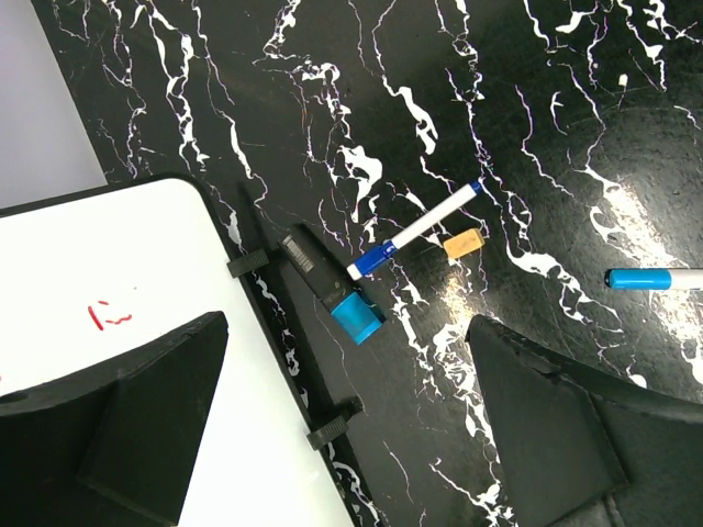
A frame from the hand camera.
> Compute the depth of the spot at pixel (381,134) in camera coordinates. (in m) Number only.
0.315
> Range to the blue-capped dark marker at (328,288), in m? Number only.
0.324
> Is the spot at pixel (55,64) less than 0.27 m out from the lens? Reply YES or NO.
NO.
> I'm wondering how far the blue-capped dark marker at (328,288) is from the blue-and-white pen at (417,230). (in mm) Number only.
79
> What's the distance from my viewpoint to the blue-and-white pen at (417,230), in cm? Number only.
30.5
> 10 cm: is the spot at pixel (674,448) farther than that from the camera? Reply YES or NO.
NO.
